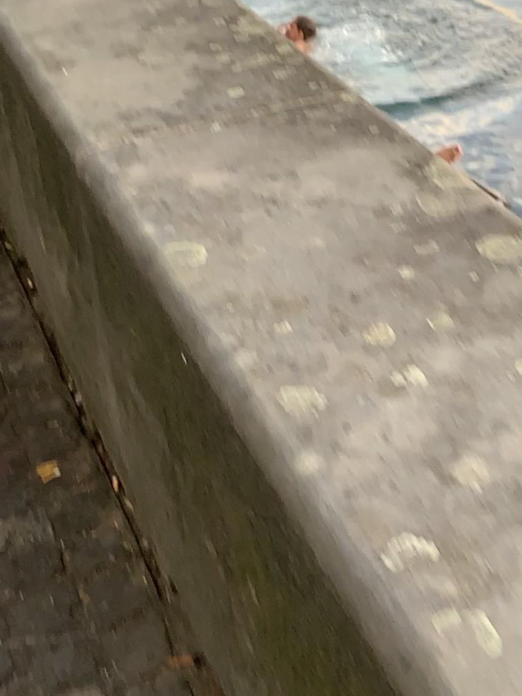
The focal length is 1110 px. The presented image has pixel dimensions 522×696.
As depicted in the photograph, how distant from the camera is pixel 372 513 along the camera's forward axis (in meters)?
0.93

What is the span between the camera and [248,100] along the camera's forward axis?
1.62 m

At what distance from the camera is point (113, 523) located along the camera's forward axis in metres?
1.95

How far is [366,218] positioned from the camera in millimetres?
1311

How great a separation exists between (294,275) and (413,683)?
534 mm

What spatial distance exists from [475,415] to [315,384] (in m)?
0.16

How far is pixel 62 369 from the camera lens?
7.74 feet

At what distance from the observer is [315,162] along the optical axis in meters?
1.44

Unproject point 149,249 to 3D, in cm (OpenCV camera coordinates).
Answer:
(-13, -12, 130)

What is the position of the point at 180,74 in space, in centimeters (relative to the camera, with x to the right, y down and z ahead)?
(-13, -43, 171)

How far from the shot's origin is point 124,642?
69.1 inches

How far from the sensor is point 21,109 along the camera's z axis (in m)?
1.94

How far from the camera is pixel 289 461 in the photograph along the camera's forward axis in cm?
99

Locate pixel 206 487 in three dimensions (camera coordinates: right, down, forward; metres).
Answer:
(-0.06, 0.15, 1.24)
